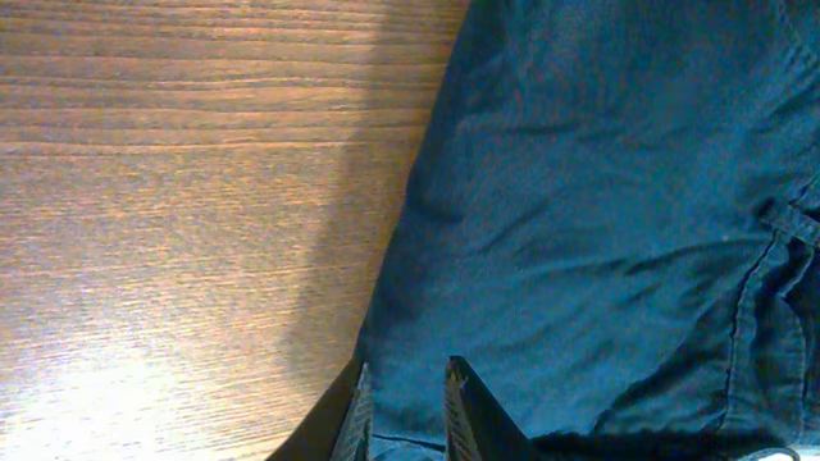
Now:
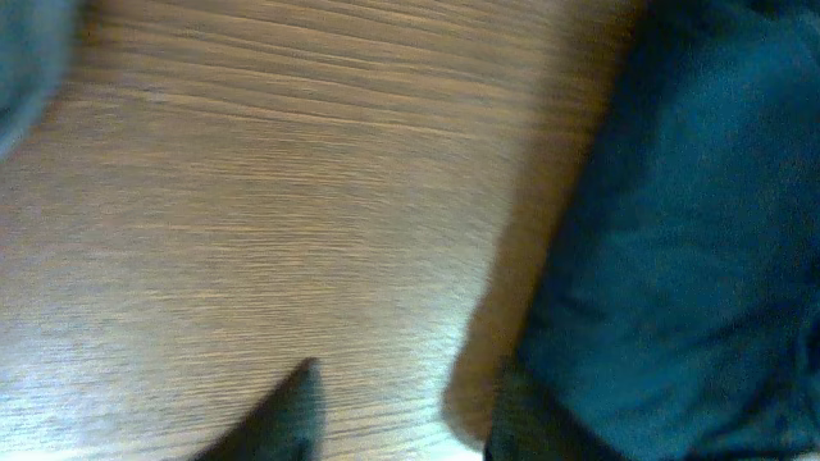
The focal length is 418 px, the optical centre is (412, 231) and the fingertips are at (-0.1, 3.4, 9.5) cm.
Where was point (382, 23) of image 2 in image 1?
[209, 40]
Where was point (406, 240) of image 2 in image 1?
[283, 260]
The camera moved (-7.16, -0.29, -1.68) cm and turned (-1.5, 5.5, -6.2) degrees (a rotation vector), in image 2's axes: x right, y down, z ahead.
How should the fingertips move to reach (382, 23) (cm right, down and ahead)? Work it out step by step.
Match in image 1: (209, 40)
Lens distortion: small
Corrected for the turn = (209, 40) rotated by (1.5, -5.5, 6.2) degrees = (178, -8)
Disparity in x = 178 - 382 = -204 px
Pixels from centre = 178 - 412 = -234 px
Depth = (focal length · move right - pixels from centre · move ahead) / disparity = (418 · (-7.16) - (-234) · (-1.68)) / (-204) = (-2992.88 - 393.12) / (-204) = -3386 / (-204) = 16.6 cm
Right of the camera = (x - centre x) · depth / focal length = (382 - 412) · 16.6 / 418 = -1.2 cm
Down from the camera = (y - centre y) · depth / focal length = (23 - 231) · 16.6 / 418 = -8.3 cm
From the fingertips = (right, down, depth) - fingertips = (-1.2, -8.3, 16.6) - (-0.1, 3.4, 9.5) = (-1.1, -11.7, 7.1) cm
Between the fingers? no
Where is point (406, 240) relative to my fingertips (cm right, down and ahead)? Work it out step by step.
Match in image 1: (283, 260)
Lens distortion: small
Corrected for the turn = (283, 260) rotated by (1.5, -5.5, 6.2) degrees = (236, 233)
Disparity in x = 236 - 406 = -170 px
Pixels from centre = 236 - 412 = -176 px
Depth = (focal length · move right - pixels from centre · move ahead) / disparity = (418 · (-7.16) - (-176) · (-1.68)) / (-170) = (-2992.88 - 295.68) / (-170) = -3288.56 / (-170) = 19.3 cm
Right of the camera = (x - centre x) · depth / focal length = (406 - 412) · 19.3 / 418 = -0.3 cm
Down from the camera = (y - centre y) · depth / focal length = (240 - 231) · 19.3 / 418 = 0.4 cm
From the fingertips = (right, down, depth) - fingertips = (-0.3, 0.4, 19.3) - (-0.1, 3.4, 9.5) = (-0.2, -3.0, 9.8) cm
Between the fingers? no
